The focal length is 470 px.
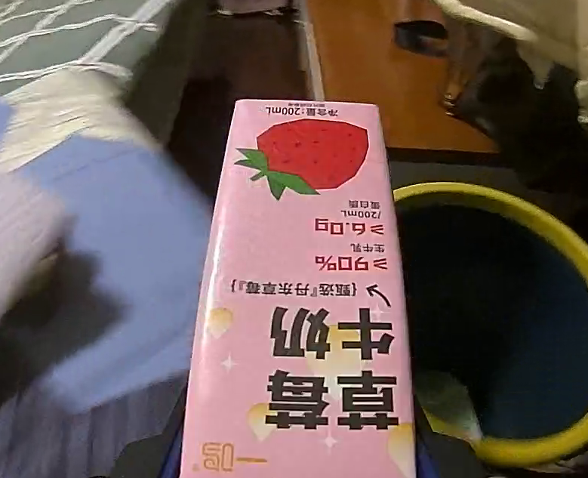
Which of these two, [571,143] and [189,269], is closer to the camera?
[189,269]

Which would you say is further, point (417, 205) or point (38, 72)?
point (38, 72)

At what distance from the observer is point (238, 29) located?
2608 mm

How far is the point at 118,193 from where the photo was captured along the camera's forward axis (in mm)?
287

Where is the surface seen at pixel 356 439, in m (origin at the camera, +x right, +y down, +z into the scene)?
(0.012, 0.039, 0.084)

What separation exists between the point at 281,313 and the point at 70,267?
0.19 metres

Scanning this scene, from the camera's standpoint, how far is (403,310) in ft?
0.33

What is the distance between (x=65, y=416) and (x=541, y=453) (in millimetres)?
248

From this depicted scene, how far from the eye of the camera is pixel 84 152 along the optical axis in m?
0.32

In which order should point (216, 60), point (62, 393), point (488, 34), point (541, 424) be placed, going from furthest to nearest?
point (216, 60), point (488, 34), point (541, 424), point (62, 393)

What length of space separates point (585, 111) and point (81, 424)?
38.5 cm

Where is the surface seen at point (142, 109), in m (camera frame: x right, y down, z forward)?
(-0.370, -0.326, 1.074)

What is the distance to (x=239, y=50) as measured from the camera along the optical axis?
2417 millimetres

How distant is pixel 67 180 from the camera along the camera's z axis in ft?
0.97

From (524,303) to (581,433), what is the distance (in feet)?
0.59

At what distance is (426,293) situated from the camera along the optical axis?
0.41 meters

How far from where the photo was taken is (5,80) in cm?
86.5

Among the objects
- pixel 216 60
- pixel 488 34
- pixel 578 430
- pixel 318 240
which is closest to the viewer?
pixel 318 240

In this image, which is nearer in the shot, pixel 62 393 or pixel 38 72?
pixel 62 393

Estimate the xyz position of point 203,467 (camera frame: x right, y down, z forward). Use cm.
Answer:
(-1.7, 4.3, 8.0)

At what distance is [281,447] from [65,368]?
16.0 centimetres

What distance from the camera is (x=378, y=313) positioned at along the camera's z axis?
0.328 ft

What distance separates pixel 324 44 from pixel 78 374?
865 mm
